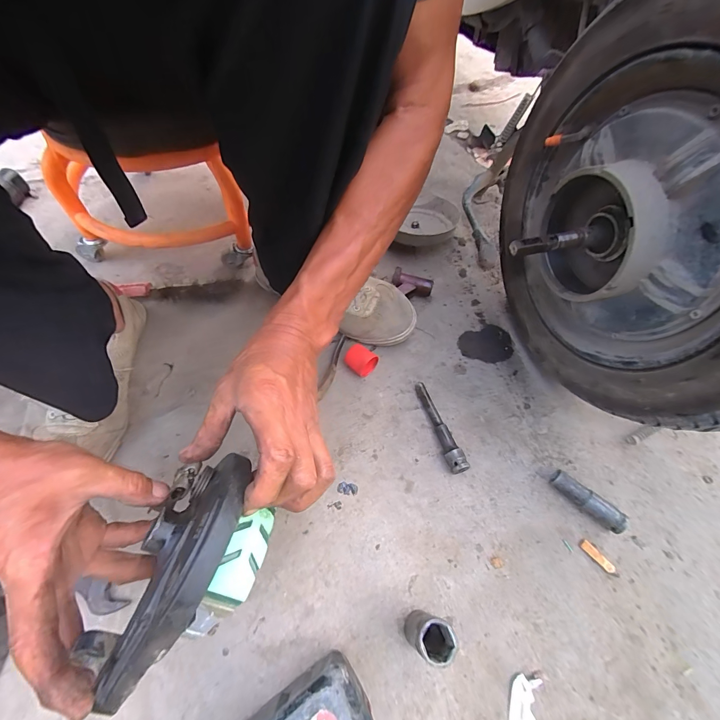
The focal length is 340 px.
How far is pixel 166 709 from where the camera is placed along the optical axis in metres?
0.290

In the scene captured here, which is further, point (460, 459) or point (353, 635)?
point (460, 459)

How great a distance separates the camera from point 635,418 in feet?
1.118

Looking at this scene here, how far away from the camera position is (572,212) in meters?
0.356

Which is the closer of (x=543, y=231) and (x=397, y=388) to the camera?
(x=543, y=231)

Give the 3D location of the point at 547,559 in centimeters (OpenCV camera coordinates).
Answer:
(19.9, 21.1, 36.0)

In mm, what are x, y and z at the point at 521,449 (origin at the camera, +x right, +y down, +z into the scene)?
(201, 111, 423)

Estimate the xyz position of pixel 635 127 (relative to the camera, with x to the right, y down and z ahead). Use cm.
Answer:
(23.9, -20.1, 29.6)

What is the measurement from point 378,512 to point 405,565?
57 mm

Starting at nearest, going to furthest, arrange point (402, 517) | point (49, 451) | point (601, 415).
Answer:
point (49, 451)
point (402, 517)
point (601, 415)

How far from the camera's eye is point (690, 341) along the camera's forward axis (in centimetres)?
28.3

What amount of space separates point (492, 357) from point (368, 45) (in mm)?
410

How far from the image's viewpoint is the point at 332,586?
1.115 ft

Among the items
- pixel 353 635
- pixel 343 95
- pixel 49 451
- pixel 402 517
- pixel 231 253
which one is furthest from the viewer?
pixel 231 253

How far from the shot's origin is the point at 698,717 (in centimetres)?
29.8

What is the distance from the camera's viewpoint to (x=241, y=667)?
1.005 ft

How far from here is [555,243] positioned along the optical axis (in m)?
0.319

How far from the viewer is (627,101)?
302 millimetres

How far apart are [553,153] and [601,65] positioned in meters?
0.087

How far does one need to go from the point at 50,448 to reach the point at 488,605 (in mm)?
402

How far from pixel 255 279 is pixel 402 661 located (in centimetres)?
51.0

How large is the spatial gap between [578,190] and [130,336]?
0.546 m

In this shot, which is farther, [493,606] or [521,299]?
[521,299]
